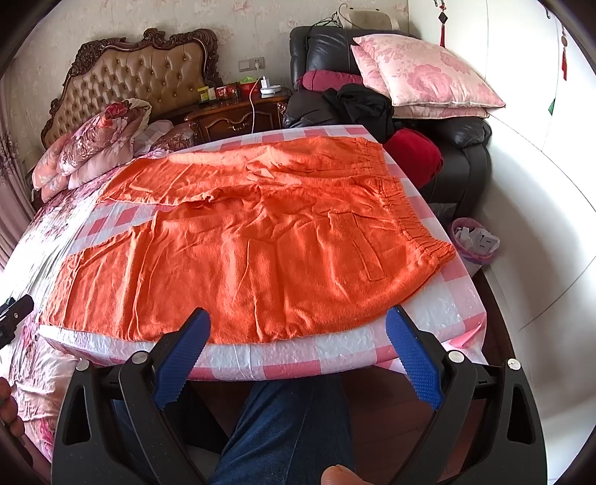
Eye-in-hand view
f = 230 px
From this vantage point, how far off is the spot at pixel (x=252, y=281)? Report lengths in cm. Round it. Answer in JSON.
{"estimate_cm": 27}
How far is the spot at pixel (x=159, y=268) away from the spot at pixel (x=138, y=157)? Report lengths in cm. Round it. Answer in JSON.
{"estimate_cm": 116}
Tell me the distance between the camera and the spot at pixel (x=377, y=75). Report lengths in cm. Round it. Answer in JSON.
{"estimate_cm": 73}
What is the depth value of the spot at pixel (x=314, y=339)? Report lengths in cm. Round it. Answer in JSON.
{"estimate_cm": 22}
Distance of the spot at pixel (x=159, y=268) from the lens? Report lengths in cm. Round it. Answer in JSON.
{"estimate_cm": 30}
Please tell me whether the spot at pixel (x=138, y=157) or the spot at pixel (x=363, y=396) is farther from the camera. Answer in JSON.
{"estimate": "spot at pixel (x=138, y=157)"}
Report the depth value at the spot at pixel (x=308, y=344). Report lengths in cm. Round it. Answer in JSON.
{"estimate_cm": 22}
